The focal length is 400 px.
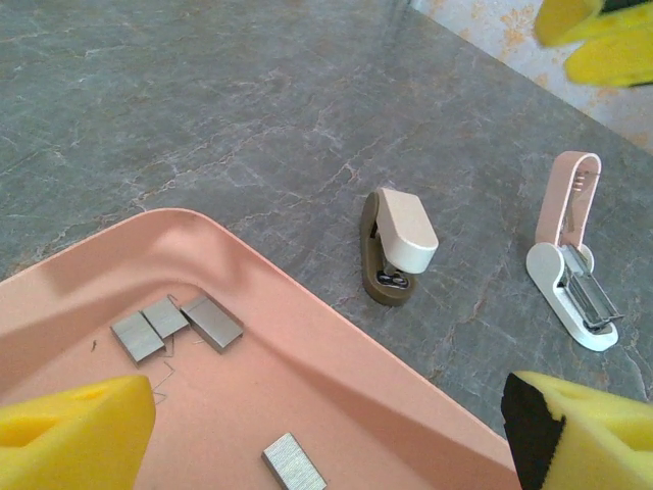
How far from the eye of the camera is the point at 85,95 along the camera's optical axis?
26.7 cm

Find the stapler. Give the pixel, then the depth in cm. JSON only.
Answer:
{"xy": [571, 260], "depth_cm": 24.0}

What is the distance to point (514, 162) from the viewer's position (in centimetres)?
34.7

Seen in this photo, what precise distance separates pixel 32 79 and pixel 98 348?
8.37 inches

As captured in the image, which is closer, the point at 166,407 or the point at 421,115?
the point at 166,407

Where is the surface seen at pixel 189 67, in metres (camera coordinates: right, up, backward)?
(-0.107, 0.144, -0.322)

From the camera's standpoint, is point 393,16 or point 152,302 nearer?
point 152,302

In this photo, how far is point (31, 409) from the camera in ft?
0.24

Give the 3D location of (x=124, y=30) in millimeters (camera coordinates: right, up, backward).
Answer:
(-168, 184, -340)

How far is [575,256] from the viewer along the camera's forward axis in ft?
0.79

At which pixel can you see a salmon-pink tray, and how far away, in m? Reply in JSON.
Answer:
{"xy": [306, 347], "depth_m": 0.159}

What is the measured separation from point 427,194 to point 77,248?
22.0cm

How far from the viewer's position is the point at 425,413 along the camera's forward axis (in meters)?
0.14

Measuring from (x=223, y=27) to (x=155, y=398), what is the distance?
365mm

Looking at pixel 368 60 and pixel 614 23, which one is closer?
pixel 614 23

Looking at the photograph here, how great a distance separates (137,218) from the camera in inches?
5.95

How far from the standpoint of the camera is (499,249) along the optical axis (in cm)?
26.2

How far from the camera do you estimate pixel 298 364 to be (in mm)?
167

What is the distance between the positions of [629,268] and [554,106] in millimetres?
258
